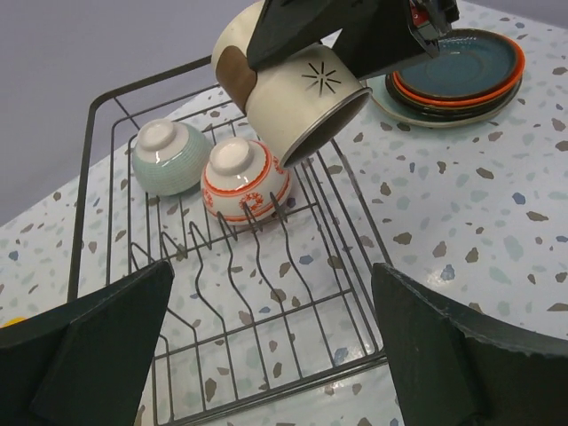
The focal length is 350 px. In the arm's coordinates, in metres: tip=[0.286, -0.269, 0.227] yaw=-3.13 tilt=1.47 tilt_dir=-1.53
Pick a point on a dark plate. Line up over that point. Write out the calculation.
Dark plate: at (477, 59)
Spot straight below the gripper: (329, 373)
Gap right in the image ≈ 0.221 m
Gap up in the image ≈ 0.349 m
Image right, in the arm's axes = (cos(yaw), sin(yaw)) = (cos(-3.13), sin(-3.13)) = (-1.000, -0.012)
Image up, in the arm's axes = (-sin(yaw), cos(yaw)) = (0.012, -1.000)
Move = gap right × image right + gap up × image up = 0.221 × (-1.000, -0.012) + 0.349 × (0.012, -1.000) = (-0.217, -0.352) m
Target = tip + move = (0.286, -0.269) + (-0.217, -0.352) = (0.069, -0.621) m
Length of the move = √((-0.217)² + (-0.352)²) = 0.414 m
Lined up before the move (within 0.02 m)? 0.414 ≥ 0.02, so no
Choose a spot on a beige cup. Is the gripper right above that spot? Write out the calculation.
Beige cup: at (298, 102)
Spot straight below the gripper: (329, 373)
Gap right in the image ≈ 0.016 m, ignoring height (the point only appears left of the landing spot because of the viewpoint)
Gap up in the image ≈ 0.098 m
Image right, in the arm's axes = (cos(yaw), sin(yaw)) = (cos(-3.13), sin(-3.13)) = (-1.000, -0.012)
Image up, in the arm's axes = (-sin(yaw), cos(yaw)) = (0.012, -1.000)
Move = gap right × image right + gap up × image up = 0.016 × (-1.000, -0.012) + 0.098 × (0.012, -1.000) = (-0.015, -0.098) m
Target = tip + move = (0.286, -0.269) + (-0.015, -0.098) = (0.271, -0.367) m
Length of the move = √((-0.015)² + (-0.098)²) = 0.099 m
Lined up (within 0.02 m)? 0.099 ≥ 0.02, so no
